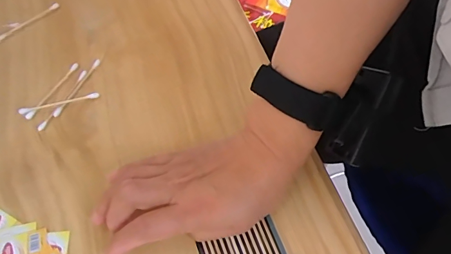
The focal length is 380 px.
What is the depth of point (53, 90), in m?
0.365
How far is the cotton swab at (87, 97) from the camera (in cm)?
35.7
